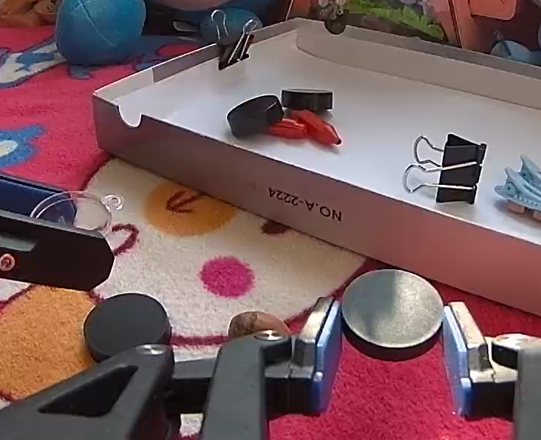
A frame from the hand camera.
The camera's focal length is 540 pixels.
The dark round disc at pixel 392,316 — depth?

12.7 centimeters

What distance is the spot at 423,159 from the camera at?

30.4 centimeters

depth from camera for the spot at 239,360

9.1 centimeters

